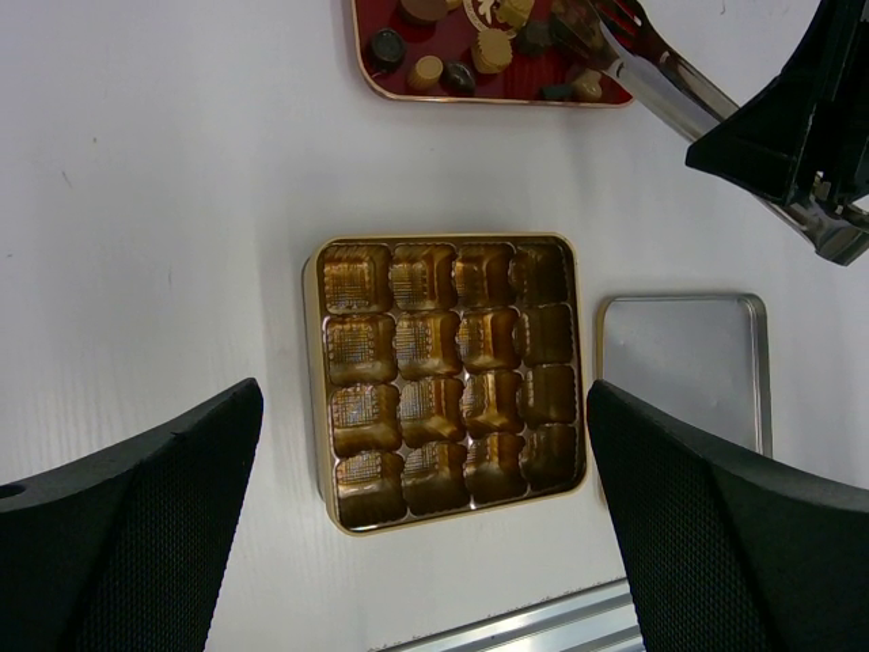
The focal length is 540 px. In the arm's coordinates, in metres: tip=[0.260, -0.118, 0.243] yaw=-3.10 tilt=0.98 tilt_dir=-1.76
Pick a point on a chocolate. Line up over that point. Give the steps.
Chocolate: at (387, 48)
Spot straight below the gripper: (330, 377)
Offset right in the picture ≈ 0.039 m
Offset up in the picture ≈ 0.226 m
Picture right, in the arm's axes = (cos(yaw), sin(yaw)) = (cos(-3.10), sin(-3.10)) = (-0.999, -0.042)
Picture up, in the arm's axes = (-sin(yaw), cos(yaw)) = (0.042, -0.999)
Move = offset right * picture right + offset up * picture up = 0.039 * (-0.999, -0.042) + 0.226 * (0.042, -0.999) = (-0.029, -0.227) m
Goal = tip + move = (0.260, -0.118) + (-0.029, -0.227) = (0.231, -0.345) m
Distance to move = sqrt((-0.029)^2 + (-0.227)^2) = 0.229 m
Lined up before the move (within 0.02 m)? 0.229 >= 0.02, so no
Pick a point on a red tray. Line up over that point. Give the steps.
Red tray: at (448, 40)
Spot straight below the gripper: (330, 377)
Offset right in the picture ≈ 0.089 m
Offset up in the picture ≈ 0.248 m
Picture right, in the arm's axes = (cos(yaw), sin(yaw)) = (cos(-3.10), sin(-3.10)) = (-0.999, -0.042)
Picture up, in the arm's axes = (-sin(yaw), cos(yaw)) = (0.042, -0.999)
Move = offset right * picture right + offset up * picture up = 0.089 * (-0.999, -0.042) + 0.248 * (0.042, -0.999) = (-0.078, -0.251) m
Goal = tip + move = (0.260, -0.118) + (-0.078, -0.251) = (0.182, -0.369) m
Distance to move = sqrt((-0.078)^2 + (-0.251)^2) = 0.263 m
Lined up before the move (within 0.02 m)? 0.263 >= 0.02, so no
